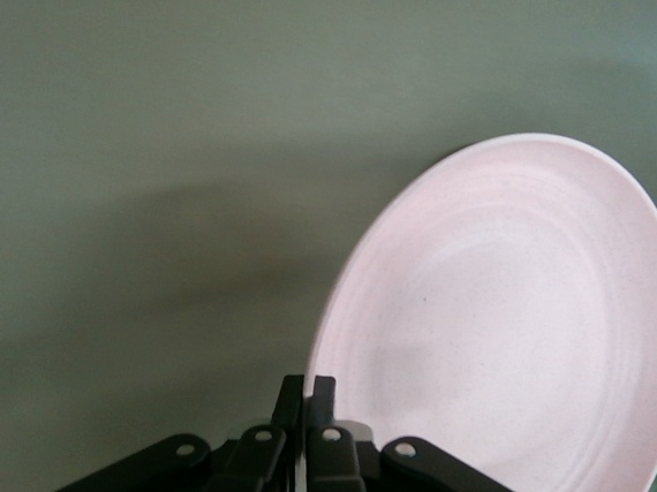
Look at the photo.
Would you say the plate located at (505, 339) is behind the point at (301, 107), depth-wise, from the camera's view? no
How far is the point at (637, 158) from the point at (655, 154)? ~3.4 cm
